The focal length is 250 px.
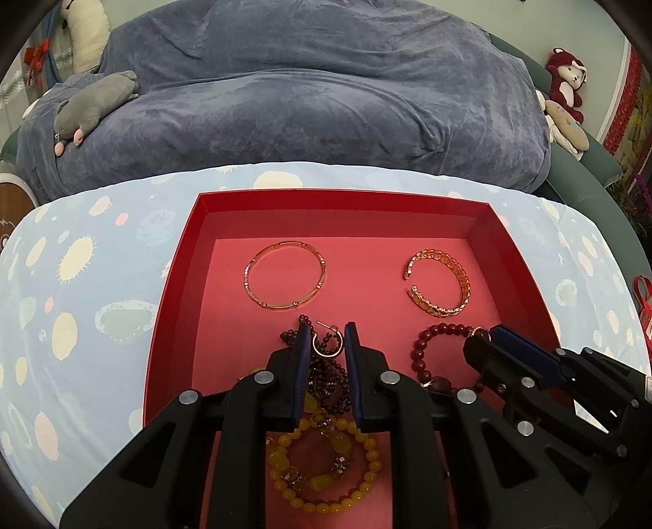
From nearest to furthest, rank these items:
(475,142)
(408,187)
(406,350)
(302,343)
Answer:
(302,343) → (406,350) → (408,187) → (475,142)

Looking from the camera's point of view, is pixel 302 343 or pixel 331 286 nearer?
pixel 302 343

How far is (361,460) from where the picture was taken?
0.11 metres

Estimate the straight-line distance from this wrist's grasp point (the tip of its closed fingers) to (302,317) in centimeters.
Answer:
3.2

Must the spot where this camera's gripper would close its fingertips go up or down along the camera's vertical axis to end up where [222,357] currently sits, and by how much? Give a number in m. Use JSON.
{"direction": "down", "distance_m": 0.024}

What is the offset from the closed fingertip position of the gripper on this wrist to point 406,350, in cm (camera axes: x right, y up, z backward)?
(5.4, -2.3, -2.5)

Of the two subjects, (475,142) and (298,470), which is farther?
(475,142)

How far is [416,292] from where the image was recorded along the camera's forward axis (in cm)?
17.3

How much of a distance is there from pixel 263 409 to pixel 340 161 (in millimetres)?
705

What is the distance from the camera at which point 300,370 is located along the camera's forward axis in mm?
86

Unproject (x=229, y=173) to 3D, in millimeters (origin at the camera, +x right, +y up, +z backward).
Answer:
(-111, 104, -257)

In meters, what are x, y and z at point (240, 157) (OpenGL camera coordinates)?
(-0.236, 0.293, -0.614)

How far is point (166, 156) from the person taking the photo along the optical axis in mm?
561

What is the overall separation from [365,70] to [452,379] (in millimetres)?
1045

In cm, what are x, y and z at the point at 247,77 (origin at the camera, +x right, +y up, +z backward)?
(-28.2, 66.3, -67.5)

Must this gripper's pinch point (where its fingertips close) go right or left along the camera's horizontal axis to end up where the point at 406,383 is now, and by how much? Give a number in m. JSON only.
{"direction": "right", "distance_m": 0.027}

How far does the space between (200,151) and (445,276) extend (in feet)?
2.19

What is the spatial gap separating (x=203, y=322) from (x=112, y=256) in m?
0.13

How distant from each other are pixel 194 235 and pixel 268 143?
0.55m

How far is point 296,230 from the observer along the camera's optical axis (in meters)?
0.20

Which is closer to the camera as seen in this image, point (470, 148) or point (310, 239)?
point (310, 239)

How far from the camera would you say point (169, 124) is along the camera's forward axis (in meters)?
0.52

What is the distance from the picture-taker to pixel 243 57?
701mm

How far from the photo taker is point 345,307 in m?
0.17

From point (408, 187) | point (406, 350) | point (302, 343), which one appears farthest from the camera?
point (408, 187)

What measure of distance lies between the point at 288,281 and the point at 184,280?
74 mm

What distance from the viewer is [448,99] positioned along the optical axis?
27.58 inches
